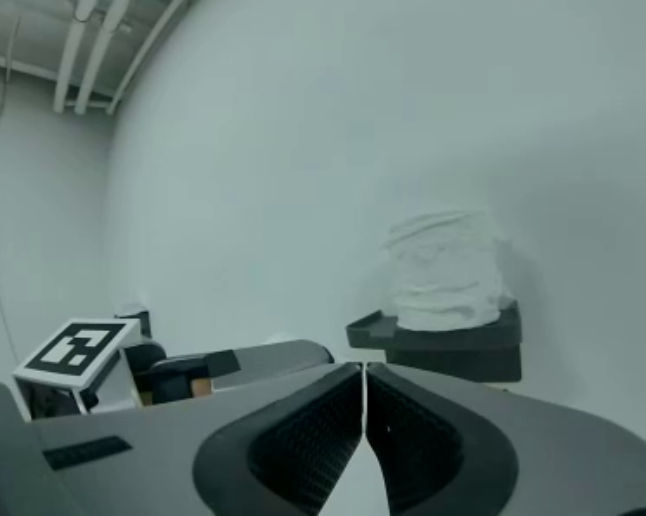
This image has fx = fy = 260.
the roll located at (444, 272) depth (from camera) - 0.193 metres
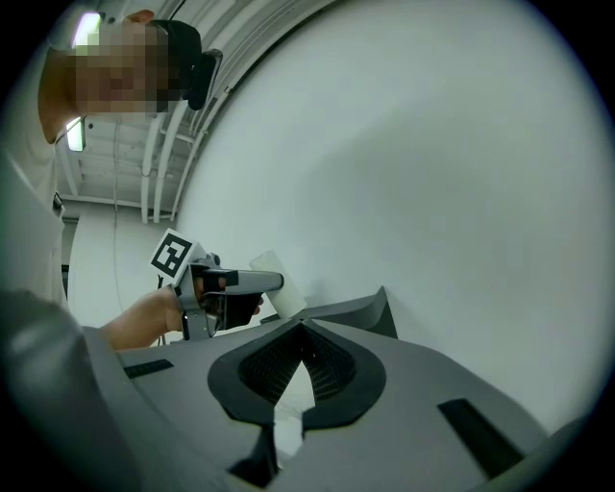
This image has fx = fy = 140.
the tube located at (289, 300) depth (from camera) - 0.195 metres
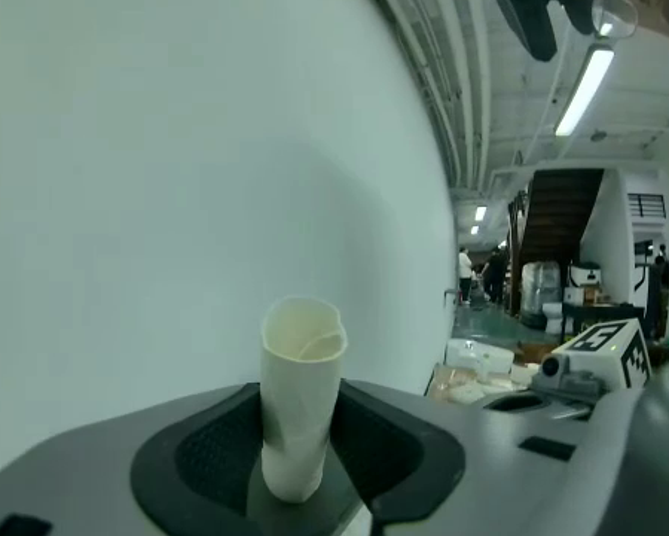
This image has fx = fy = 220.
the tube located at (299, 390) depth (from camera) - 0.075 metres
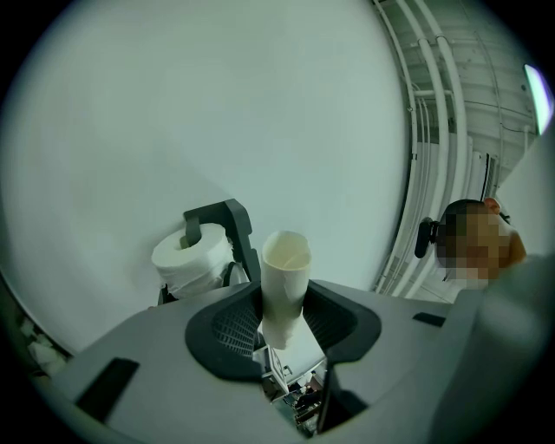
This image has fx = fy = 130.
the empty tube located at (285, 282) depth (from camera) - 0.072 metres
